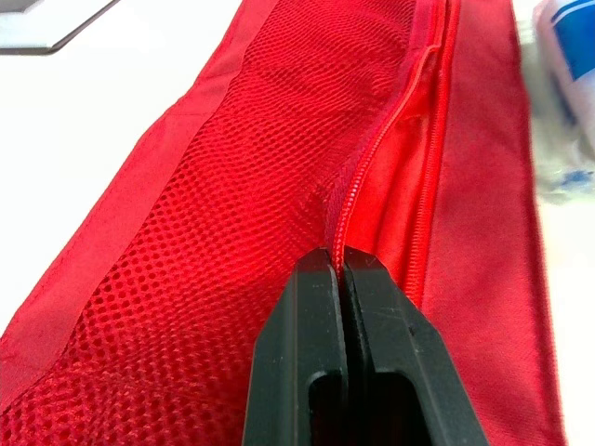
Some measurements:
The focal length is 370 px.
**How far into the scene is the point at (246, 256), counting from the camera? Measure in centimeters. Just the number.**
12.0

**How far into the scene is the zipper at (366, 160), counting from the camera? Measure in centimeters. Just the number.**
10.7

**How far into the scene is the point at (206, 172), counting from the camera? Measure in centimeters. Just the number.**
15.1

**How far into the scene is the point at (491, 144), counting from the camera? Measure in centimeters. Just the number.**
15.7

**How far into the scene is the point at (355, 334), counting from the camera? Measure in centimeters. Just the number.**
6.5

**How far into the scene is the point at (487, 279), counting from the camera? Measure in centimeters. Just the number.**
11.8

